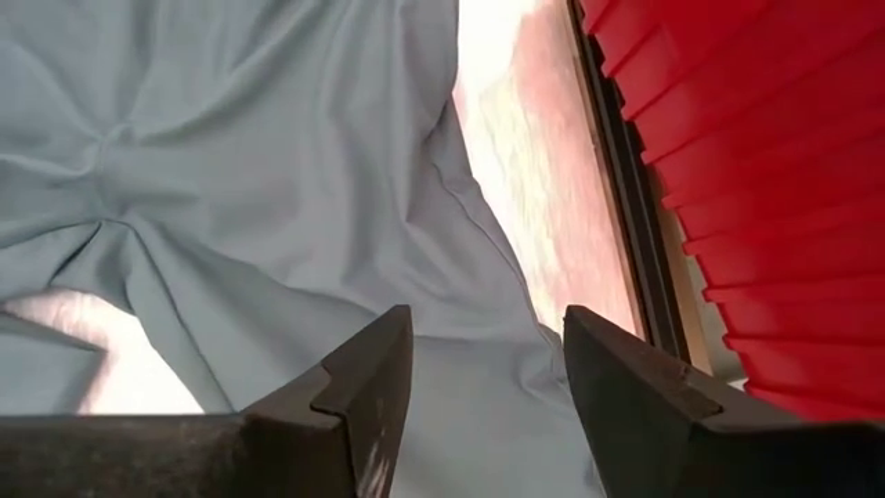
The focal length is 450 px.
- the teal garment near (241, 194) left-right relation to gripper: Left
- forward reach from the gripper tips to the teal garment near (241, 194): 0.213 metres
